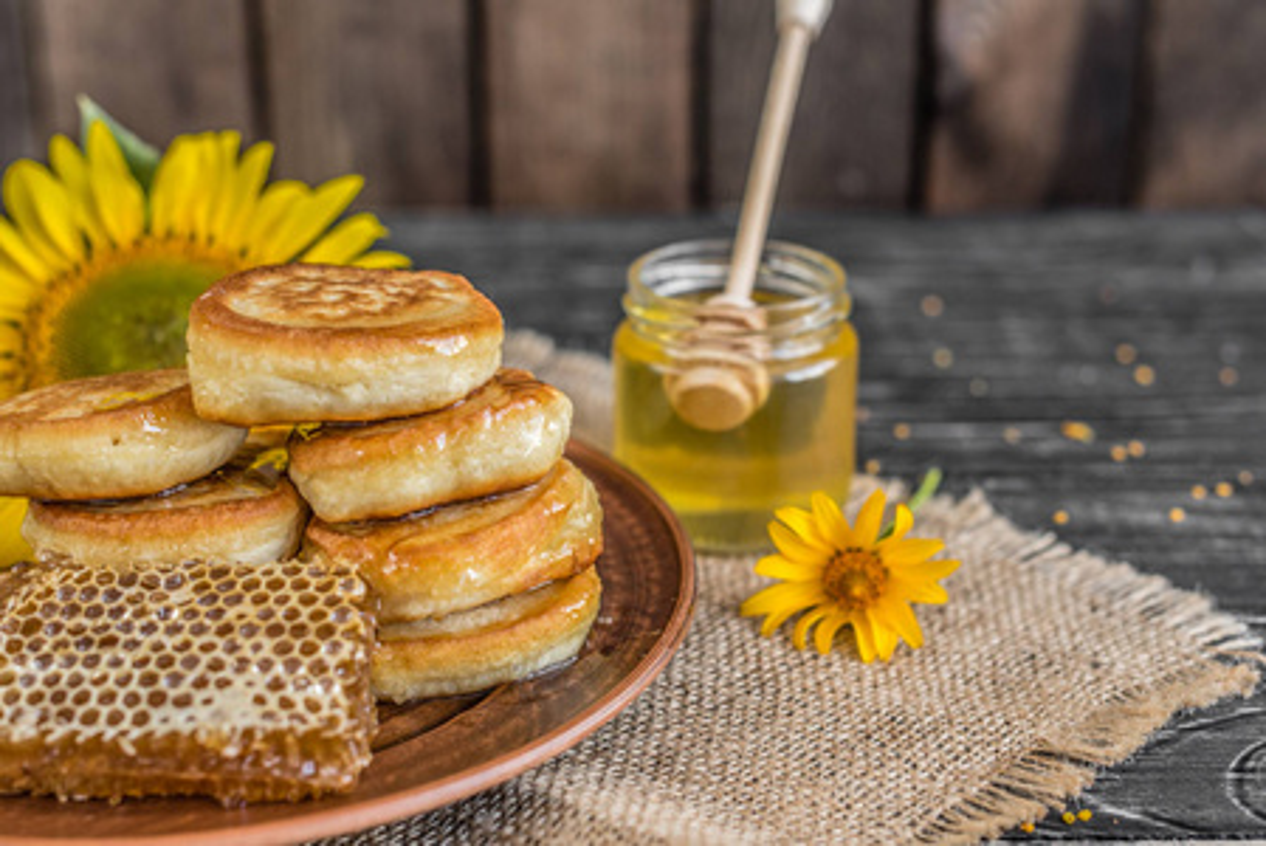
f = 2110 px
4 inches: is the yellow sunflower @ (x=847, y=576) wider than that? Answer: nope
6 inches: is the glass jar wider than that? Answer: nope
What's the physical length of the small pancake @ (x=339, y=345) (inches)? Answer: My estimate is 2.7 inches.
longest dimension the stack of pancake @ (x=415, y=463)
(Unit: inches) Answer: Probably 4.3 inches.
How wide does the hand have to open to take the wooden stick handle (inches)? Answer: Around 0.3 inches across.
